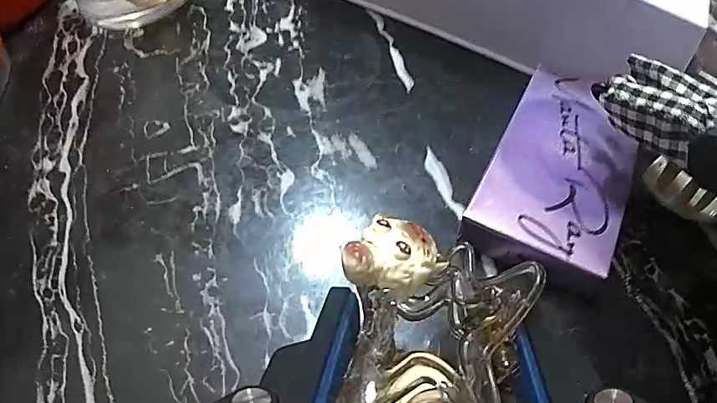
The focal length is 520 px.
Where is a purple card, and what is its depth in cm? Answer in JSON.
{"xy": [552, 195], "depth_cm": 16.8}
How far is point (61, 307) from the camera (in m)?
0.13
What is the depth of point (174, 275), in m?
0.15
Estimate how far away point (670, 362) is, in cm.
15.0
